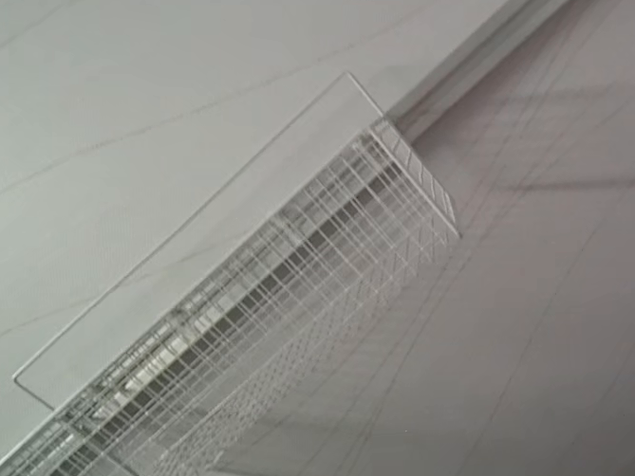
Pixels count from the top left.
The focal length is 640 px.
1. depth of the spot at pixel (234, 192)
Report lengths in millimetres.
Roughly 576 millimetres.
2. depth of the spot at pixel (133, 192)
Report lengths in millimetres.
Roughly 589 millimetres.
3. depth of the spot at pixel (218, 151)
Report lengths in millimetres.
Roughly 572 millimetres.
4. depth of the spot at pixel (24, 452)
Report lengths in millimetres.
Roughly 605 millimetres.
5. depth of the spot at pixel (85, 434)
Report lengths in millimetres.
Roughly 609 millimetres.
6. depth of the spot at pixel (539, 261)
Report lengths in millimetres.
Roughly 545 millimetres.
